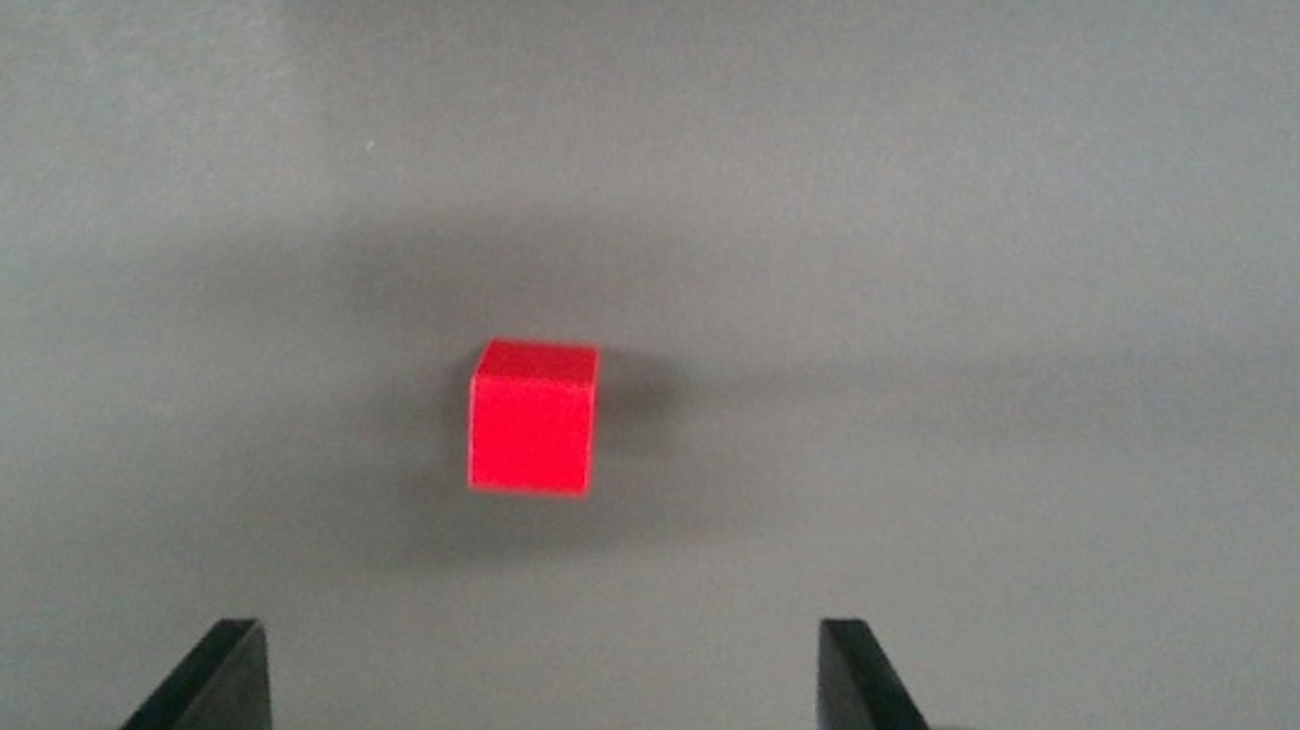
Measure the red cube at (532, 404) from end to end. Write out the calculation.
True size ≈ 4.6 cm
Opposite edges: (526, 490), (537, 343)
Size in pixels = √((537 - 526)² + (490 - 343)²) = 147 px
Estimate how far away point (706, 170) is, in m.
0.283
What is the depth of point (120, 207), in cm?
29.3
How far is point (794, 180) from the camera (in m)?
0.283
